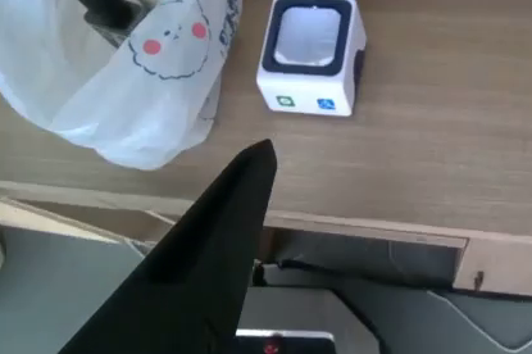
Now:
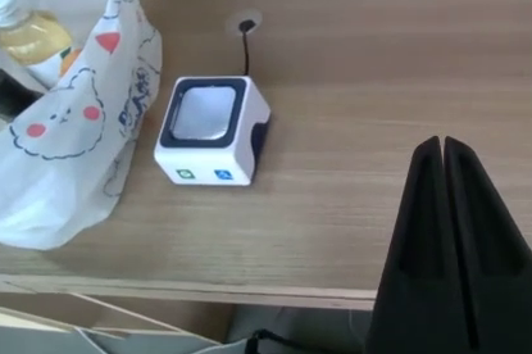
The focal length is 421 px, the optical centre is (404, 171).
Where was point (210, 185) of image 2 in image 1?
[310, 114]
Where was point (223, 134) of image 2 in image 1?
[330, 61]
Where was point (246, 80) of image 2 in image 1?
[351, 2]
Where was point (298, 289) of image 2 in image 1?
[405, 226]
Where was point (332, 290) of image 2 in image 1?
[441, 229]
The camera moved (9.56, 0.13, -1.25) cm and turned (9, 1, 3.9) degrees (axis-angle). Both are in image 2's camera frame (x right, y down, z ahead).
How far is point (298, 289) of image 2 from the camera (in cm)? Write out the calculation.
Same point in image 1: (405, 226)
Lens distortion: small
Corrected for the turn = (405, 226) rotated by (-9, -1, -3.9) degrees = (404, 295)
Shift in x = 404 - 298 = 106 px
Pixels from centre = 404 - 404 = 0 px
Depth = (focal length * move right - pixels from centre * move ahead) / shift = (421 * 9.56 - 0 * (-1.25)) / 106 = (4024.76 - 0) / 106 = 4024.76 / 106 = 38.0 cm
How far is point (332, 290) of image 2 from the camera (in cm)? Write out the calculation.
Same point in image 1: (441, 229)
Lens distortion: small
Corrected for the turn = (441, 229) rotated by (-9, -1, -3.9) degrees = (441, 296)
Shift in x = 441 - 332 = 109 px
Pixels from centre = 441 - 404 = 37 px
Depth = (focal length * move right - pixels from centre * move ahead) / shift = (421 * 9.56 - 37 * (-1.25)) / 109 = (4024.76 - (-46.25)) / 109 = 4071.01 / 109 = 37.3 cm
